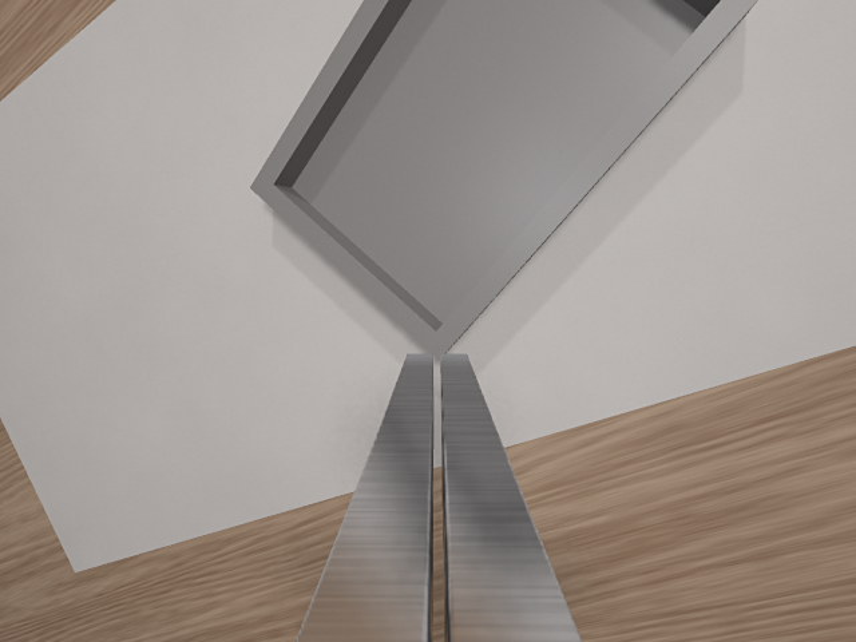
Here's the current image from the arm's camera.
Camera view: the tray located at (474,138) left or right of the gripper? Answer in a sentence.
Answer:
To reach the tray located at (474,138), the hand has to go right.
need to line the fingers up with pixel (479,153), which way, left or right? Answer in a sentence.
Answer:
The lateral correction needed for pixel (479,153) is to the right.
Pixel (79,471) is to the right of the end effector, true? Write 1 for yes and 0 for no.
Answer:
0
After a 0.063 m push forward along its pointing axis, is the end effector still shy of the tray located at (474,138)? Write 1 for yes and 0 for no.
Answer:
1
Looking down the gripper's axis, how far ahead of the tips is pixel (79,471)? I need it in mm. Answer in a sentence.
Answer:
Along the gripper's pointing direction, pixel (79,471) lies ahead of the fingertips by 123 mm.
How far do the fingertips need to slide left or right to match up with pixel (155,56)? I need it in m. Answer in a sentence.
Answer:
With respect to the gripper tips, the lateral displacement of pixel (155,56) is 0.127 m left.
